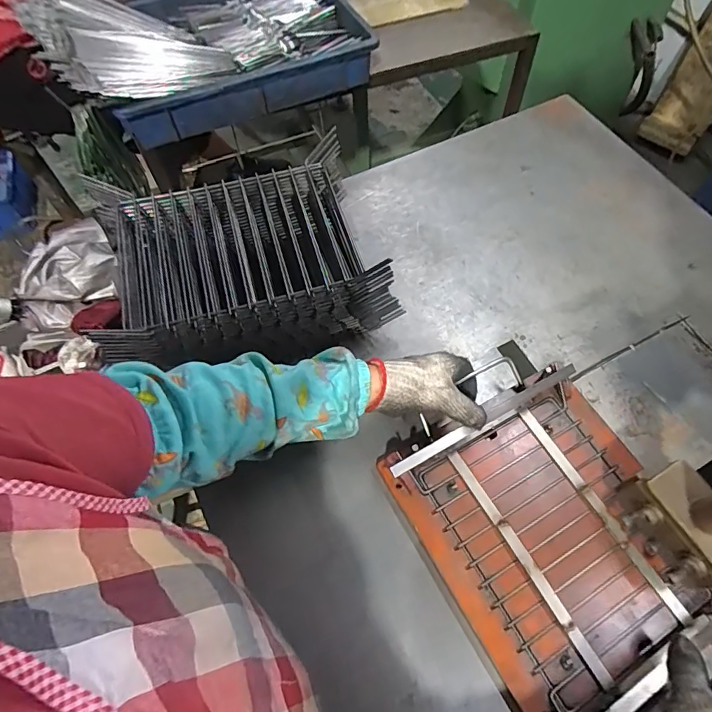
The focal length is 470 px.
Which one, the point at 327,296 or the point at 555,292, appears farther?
the point at 555,292

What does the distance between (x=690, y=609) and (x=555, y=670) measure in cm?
14.7

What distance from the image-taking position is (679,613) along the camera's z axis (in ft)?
1.355

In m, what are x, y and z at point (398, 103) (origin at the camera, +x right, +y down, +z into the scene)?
(0.229, -1.270, 2.406)

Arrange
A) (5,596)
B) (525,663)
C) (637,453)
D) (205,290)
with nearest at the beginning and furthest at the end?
(5,596) → (525,663) → (637,453) → (205,290)

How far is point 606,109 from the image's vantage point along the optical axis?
1846 millimetres

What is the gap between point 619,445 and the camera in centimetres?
50.6

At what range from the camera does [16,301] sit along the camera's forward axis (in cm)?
72.9

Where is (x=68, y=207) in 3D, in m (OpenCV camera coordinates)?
(-0.885, -0.459, 1.548)

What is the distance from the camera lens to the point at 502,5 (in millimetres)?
1056

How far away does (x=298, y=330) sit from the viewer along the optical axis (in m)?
0.549

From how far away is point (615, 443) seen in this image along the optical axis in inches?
19.96

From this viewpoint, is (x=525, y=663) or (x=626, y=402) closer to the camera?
(x=525, y=663)

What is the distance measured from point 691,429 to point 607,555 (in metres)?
0.188

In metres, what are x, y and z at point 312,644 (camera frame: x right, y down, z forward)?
(-0.038, 0.263, 0.422)

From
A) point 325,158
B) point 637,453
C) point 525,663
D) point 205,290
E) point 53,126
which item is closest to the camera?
point 525,663

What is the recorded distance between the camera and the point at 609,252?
639mm

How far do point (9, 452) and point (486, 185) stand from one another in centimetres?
66.9

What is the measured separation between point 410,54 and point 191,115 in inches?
17.24

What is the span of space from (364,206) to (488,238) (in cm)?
19.0

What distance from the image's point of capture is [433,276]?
2.091 ft

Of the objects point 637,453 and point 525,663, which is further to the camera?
point 637,453

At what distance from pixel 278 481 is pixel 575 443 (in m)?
0.325
